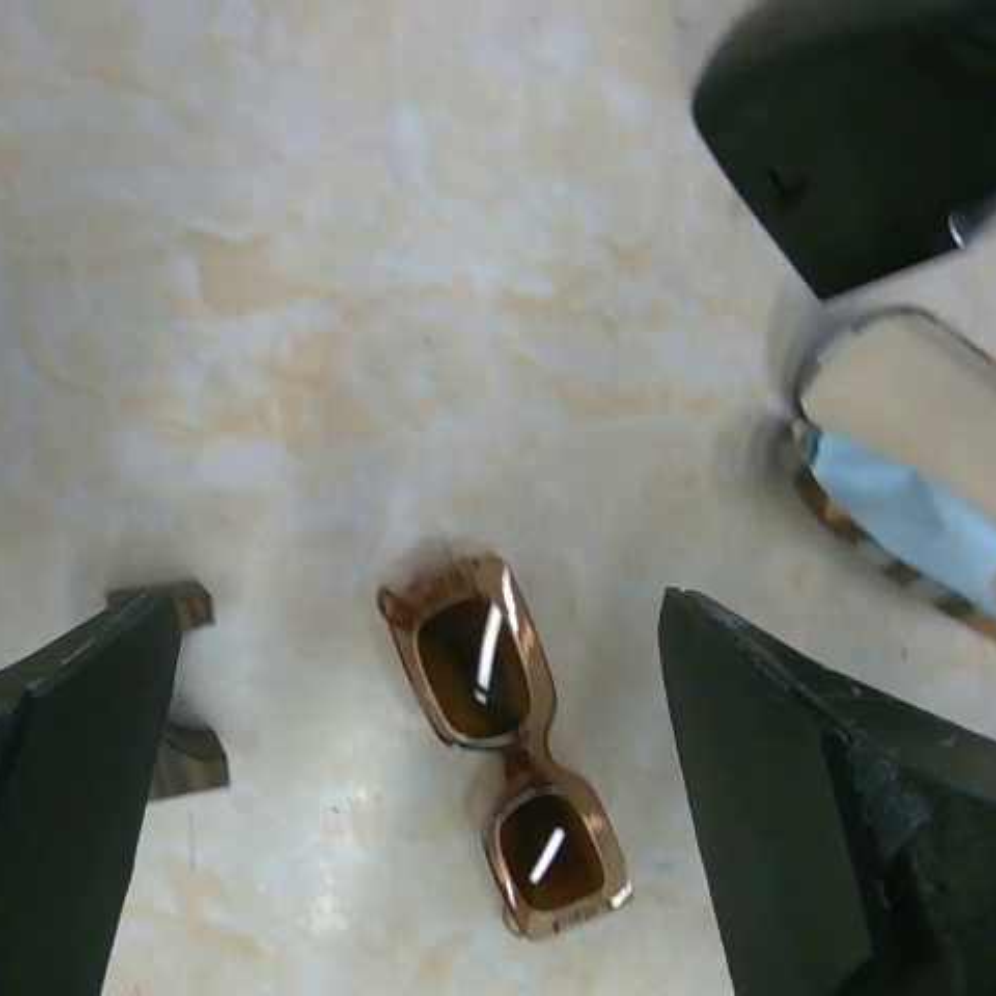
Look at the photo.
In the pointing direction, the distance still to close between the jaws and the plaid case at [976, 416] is 19.0 cm.
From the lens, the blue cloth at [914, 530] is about 34.2 cm away.
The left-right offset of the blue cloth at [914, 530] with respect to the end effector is 19.0 cm to the right.
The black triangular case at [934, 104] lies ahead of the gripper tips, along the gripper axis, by 19.8 cm.
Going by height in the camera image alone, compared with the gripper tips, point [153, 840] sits lower.
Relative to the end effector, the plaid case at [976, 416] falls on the right.
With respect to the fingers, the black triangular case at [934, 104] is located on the right.
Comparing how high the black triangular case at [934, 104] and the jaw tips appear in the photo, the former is higher.
